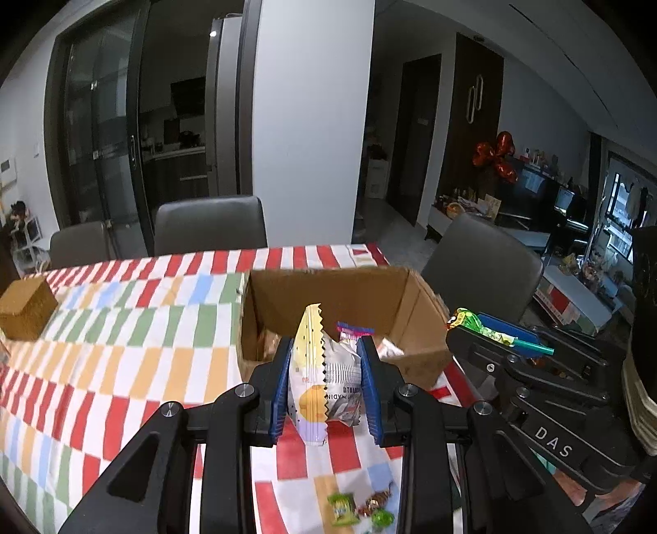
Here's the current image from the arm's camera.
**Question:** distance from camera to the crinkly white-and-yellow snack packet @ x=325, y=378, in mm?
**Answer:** The crinkly white-and-yellow snack packet @ x=325, y=378 sits 91 millimetres from the camera.

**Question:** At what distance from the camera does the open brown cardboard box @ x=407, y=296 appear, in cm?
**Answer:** The depth of the open brown cardboard box @ x=407, y=296 is 36.2 centimetres.

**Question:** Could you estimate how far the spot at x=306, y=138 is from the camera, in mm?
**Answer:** Relative to the camera, the spot at x=306, y=138 sits at a depth of 1166 millimetres.

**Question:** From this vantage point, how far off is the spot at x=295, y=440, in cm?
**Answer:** In camera coordinates, the spot at x=295, y=440 has a depth of 27.7 centimetres.

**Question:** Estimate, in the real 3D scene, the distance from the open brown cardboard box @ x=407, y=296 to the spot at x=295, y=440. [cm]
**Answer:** In the real scene, the open brown cardboard box @ x=407, y=296 and the spot at x=295, y=440 are separated by 25.7 centimetres, point to point.

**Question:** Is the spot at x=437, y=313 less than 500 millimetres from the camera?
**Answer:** yes

